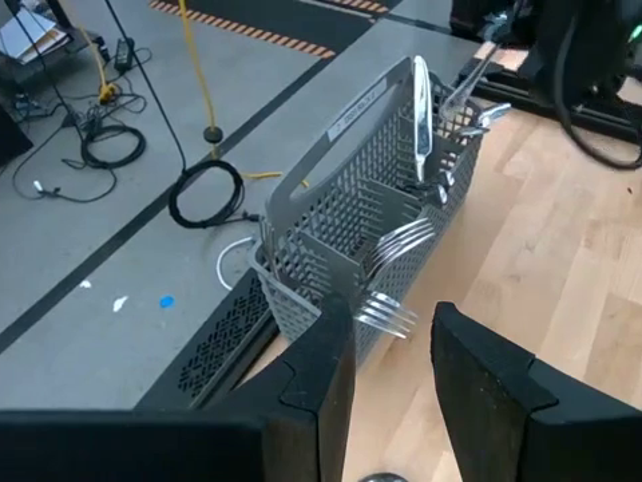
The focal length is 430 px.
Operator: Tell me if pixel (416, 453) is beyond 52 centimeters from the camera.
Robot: no
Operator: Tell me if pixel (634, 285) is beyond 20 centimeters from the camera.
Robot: yes
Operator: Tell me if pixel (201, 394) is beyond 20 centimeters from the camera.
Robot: yes
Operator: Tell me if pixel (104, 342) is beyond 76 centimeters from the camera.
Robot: yes
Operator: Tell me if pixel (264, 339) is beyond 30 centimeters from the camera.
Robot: yes
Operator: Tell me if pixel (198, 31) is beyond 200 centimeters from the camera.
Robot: yes
